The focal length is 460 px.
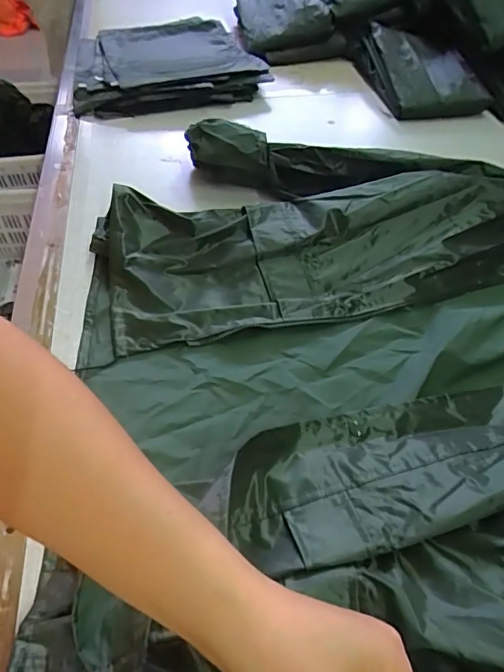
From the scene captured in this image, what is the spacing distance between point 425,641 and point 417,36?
1.207 meters

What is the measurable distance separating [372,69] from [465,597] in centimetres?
97.4

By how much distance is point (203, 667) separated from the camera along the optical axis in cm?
33.1

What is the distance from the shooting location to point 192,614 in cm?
21.1

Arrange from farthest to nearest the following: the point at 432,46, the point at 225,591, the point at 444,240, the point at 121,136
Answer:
the point at 432,46 > the point at 121,136 > the point at 444,240 > the point at 225,591

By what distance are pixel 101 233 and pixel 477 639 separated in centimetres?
54.0

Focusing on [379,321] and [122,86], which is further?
[122,86]

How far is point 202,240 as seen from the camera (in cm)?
58.3

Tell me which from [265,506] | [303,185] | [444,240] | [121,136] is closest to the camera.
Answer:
[265,506]

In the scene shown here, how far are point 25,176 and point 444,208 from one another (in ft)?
4.442

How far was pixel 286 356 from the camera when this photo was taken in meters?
0.505

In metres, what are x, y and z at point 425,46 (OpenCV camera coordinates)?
(0.404, -0.673, 1.061)

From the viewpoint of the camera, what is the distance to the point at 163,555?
0.705 feet

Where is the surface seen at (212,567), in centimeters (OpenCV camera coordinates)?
(-1.8, 10.5, 21.4)

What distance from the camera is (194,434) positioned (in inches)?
17.45

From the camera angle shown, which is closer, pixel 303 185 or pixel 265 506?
pixel 265 506

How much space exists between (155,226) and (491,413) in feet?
1.432

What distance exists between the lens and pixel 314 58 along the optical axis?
104.8 centimetres

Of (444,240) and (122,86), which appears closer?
(444,240)

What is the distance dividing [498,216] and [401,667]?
555 mm

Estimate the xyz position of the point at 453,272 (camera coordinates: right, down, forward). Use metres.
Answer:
(0.246, -0.078, 0.572)

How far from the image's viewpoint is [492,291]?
0.574m

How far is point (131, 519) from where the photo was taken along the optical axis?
21.6 cm
